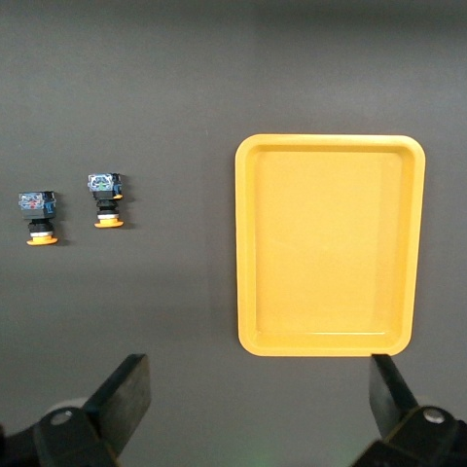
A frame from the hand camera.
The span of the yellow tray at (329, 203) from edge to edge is 26 cm.
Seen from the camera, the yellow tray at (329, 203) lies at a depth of 56 cm.
